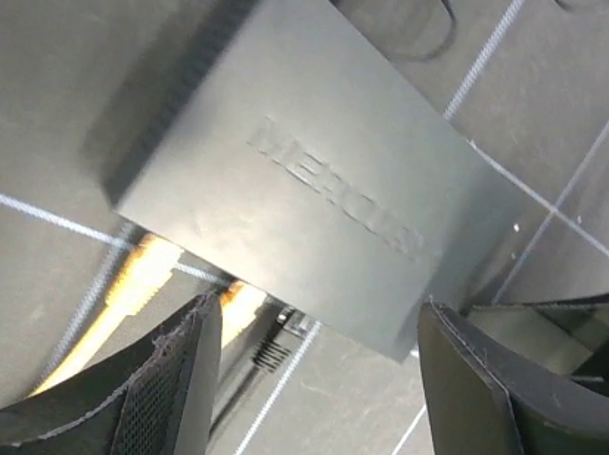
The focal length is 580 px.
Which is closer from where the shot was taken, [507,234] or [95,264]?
[95,264]

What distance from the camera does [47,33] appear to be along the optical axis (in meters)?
0.186

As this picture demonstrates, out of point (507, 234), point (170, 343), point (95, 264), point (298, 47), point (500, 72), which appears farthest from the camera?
point (507, 234)

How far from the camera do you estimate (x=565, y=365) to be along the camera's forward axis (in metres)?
0.306

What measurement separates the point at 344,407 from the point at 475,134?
0.158 meters

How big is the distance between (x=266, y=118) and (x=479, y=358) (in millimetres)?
127

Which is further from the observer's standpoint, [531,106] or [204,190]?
[531,106]

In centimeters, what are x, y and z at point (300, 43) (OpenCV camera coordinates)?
(-0.1, -6.2, 19.6)

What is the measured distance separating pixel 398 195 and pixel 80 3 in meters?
0.135

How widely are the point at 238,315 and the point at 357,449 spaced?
14.1cm

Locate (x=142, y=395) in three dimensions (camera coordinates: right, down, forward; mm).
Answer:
(-24, 25, 85)

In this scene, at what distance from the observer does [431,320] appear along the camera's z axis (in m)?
0.127

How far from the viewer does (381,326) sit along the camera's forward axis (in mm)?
263

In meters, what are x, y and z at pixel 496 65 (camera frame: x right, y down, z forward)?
(0.090, -0.076, 0.267)

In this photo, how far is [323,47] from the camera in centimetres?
20.0

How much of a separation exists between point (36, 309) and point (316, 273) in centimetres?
10.6

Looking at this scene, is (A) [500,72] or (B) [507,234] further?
(B) [507,234]

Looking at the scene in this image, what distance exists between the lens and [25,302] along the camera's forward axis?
21.5cm

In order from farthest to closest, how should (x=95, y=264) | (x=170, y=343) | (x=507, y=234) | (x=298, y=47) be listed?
(x=507, y=234) > (x=95, y=264) > (x=298, y=47) > (x=170, y=343)

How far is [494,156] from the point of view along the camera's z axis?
0.288m

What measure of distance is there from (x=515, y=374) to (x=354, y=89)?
14.4 centimetres

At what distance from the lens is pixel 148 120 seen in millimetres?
209

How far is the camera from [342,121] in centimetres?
21.5
